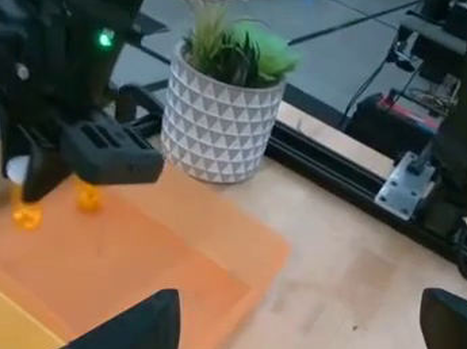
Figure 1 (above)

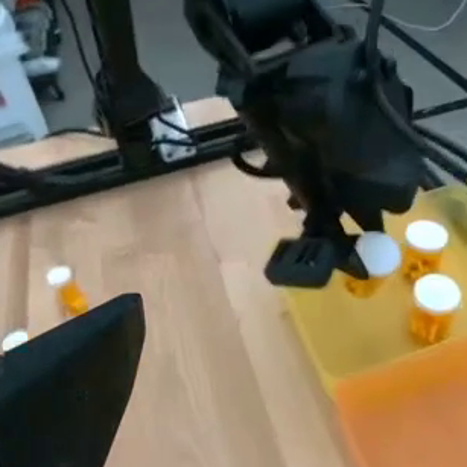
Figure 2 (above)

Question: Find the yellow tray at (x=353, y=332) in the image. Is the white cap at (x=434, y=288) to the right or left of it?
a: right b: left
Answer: a

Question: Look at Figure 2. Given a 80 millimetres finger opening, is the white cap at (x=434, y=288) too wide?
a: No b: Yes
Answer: a

